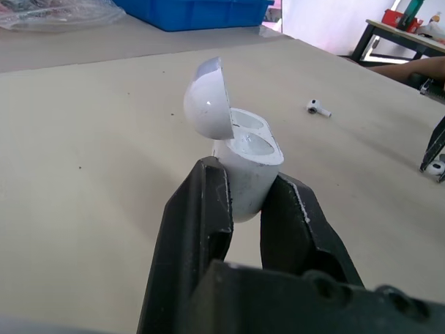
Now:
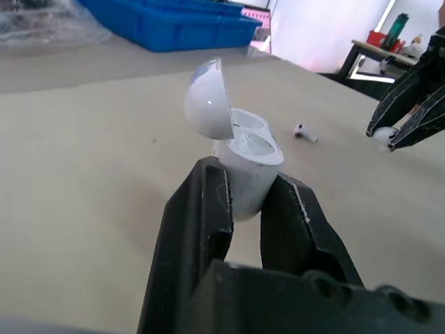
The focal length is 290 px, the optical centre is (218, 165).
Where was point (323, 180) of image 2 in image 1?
[334, 154]
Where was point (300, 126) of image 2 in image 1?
[313, 101]
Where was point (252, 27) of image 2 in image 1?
[264, 6]
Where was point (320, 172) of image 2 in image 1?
[331, 146]
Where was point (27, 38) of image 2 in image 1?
[45, 17]
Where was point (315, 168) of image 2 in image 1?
[326, 143]
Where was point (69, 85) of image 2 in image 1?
[87, 62]
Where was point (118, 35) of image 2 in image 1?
[131, 14]
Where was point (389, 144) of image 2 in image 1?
moved
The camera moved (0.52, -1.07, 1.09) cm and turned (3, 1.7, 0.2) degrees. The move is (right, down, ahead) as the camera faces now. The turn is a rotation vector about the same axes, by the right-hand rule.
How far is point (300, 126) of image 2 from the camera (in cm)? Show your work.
Match in image 1: (313, 101)
Lens distortion: small
Without the rotation = (313, 101) rotated by (-3, -1.7, -0.2) degrees = (302, 117)
Disparity in y = 117 − 126 = -9 px, too small to triangulate
Depth ≈ 33.8 cm
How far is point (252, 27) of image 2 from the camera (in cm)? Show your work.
Match in image 1: (264, 6)
Lens distortion: small
Without the rotation = (264, 6) rotated by (-3, -1.7, -0.2) degrees = (254, 26)
Disparity in x = 254 − 252 = 2 px, too small to triangulate
Depth ≈ 66.3 cm
